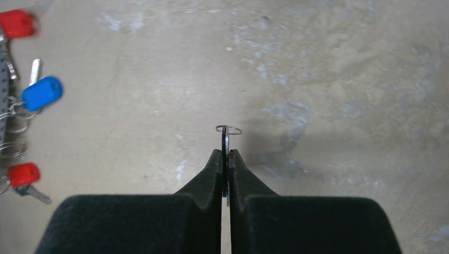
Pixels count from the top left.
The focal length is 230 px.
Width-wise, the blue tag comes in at two centimetres.
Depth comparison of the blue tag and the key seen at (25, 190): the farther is the key.
